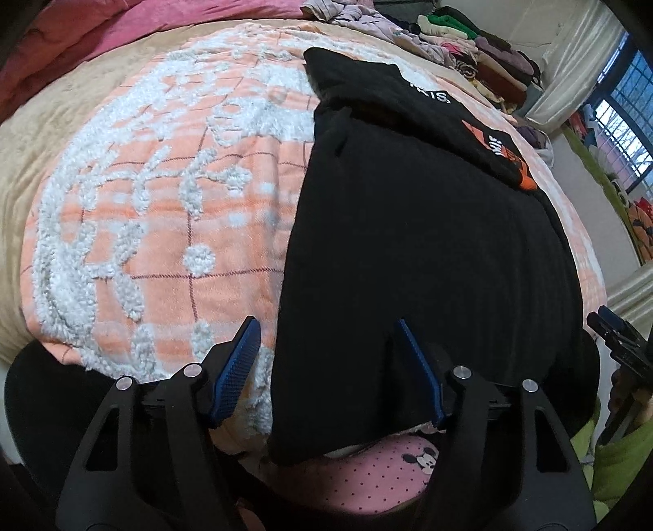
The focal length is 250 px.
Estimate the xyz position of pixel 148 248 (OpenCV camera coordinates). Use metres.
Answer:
(-0.093, -0.007, 0.109)

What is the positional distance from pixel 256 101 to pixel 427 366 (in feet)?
0.723

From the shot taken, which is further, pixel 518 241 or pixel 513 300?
pixel 518 241

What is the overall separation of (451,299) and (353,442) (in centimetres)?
9.8

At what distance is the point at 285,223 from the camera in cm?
13.6

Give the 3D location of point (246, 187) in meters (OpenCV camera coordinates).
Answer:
(-0.045, -0.042, 0.133)

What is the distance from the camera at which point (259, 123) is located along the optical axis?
0.530ft

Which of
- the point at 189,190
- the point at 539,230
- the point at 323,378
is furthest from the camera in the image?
the point at 539,230

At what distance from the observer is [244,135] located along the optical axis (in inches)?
5.92

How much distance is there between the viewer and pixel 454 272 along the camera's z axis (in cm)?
14.5

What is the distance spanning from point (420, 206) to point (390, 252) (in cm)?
5.0

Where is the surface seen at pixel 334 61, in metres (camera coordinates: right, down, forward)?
(0.011, -0.230, 0.224)

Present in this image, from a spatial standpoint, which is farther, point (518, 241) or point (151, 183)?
point (518, 241)

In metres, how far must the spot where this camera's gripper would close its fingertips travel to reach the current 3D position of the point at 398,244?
0.061

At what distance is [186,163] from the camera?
0.129m

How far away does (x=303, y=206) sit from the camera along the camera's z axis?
12.4cm

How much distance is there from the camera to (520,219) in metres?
0.213

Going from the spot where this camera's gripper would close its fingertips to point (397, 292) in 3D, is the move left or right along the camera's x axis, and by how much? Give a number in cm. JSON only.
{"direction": "right", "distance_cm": 3.7}

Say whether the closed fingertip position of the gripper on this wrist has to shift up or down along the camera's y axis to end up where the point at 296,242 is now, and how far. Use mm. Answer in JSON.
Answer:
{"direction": "up", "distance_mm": 44}

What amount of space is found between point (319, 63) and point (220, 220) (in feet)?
0.757

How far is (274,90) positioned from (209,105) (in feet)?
0.233

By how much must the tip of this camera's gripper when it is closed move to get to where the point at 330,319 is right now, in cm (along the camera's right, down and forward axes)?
(0.2, -0.8, -1.9)

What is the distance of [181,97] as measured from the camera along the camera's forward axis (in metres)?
0.170

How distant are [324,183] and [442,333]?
10.6cm

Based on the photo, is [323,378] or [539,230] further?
[539,230]

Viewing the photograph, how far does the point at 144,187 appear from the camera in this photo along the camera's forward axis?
0.382 ft

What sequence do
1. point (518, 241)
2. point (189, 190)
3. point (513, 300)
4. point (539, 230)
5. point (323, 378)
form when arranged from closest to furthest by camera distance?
point (323, 378), point (189, 190), point (513, 300), point (518, 241), point (539, 230)
